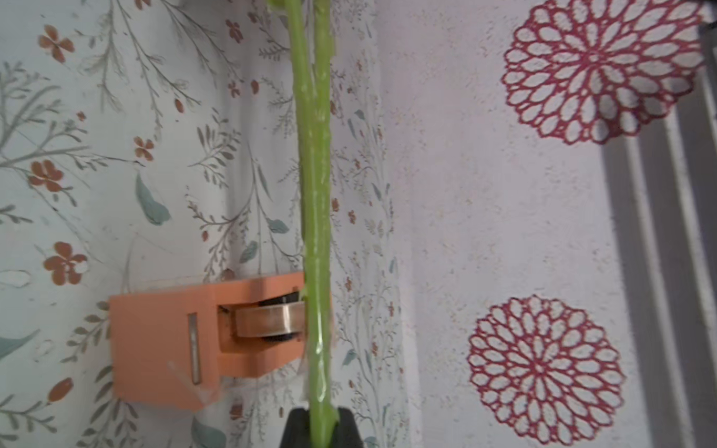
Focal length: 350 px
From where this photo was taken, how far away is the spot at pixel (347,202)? About 40.4 centimeters
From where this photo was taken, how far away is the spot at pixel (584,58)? About 49.4 centimeters
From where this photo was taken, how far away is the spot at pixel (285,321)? About 17.5 centimeters
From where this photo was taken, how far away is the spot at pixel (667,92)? About 45.4 centimeters
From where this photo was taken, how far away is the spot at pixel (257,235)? About 25.7 centimeters
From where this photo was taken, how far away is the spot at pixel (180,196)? About 19.9 centimeters
